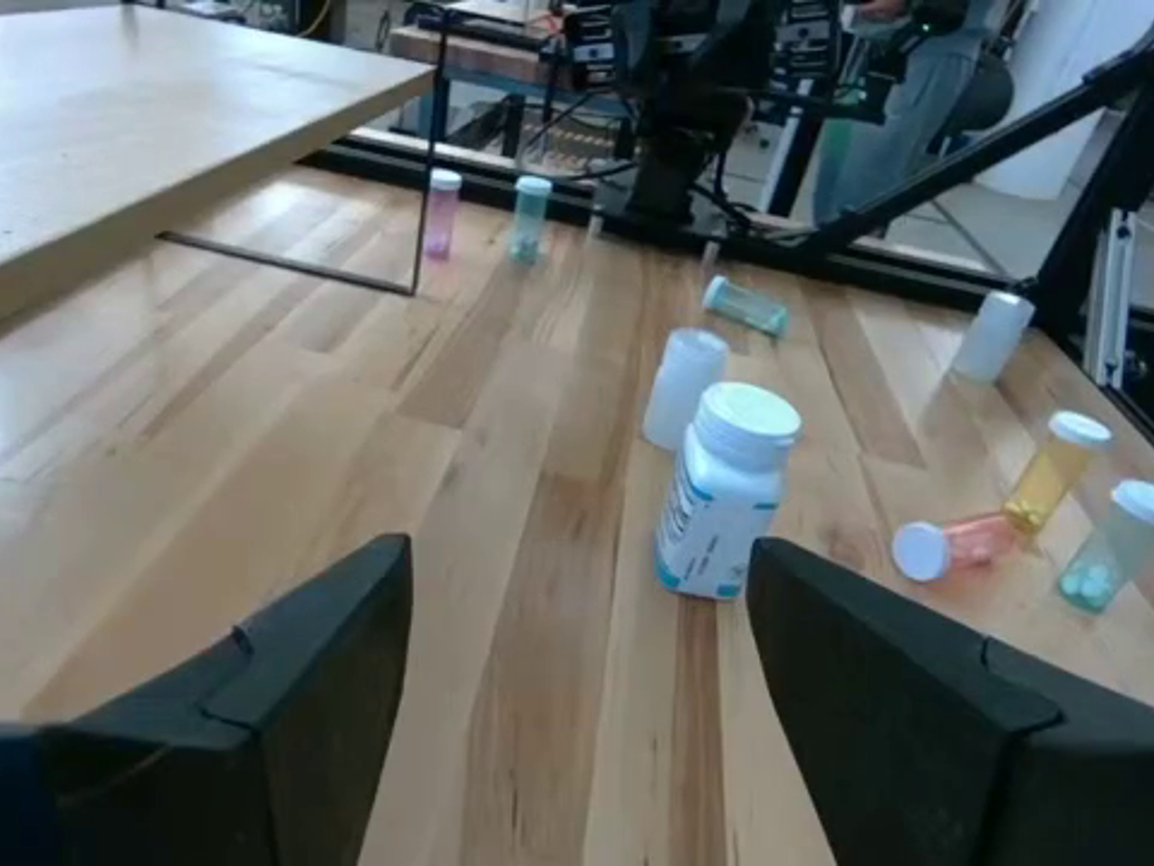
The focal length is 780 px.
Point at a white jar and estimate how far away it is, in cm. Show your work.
Location: (729, 467)
Edges: (695, 591), (756, 389)
Size in the image = sqrt((756 - 695)**2 + (591 - 389)**2) = 211 px
Physical size ~ 8.8 cm
Depth = focal length * physical size / size in the image = 780 * 8.8 / 211 = 32.5 cm
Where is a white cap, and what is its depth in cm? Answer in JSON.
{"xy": [1140, 496], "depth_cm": 34.5}
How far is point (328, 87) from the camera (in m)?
0.347
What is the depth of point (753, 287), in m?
0.665
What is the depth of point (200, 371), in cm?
41.5
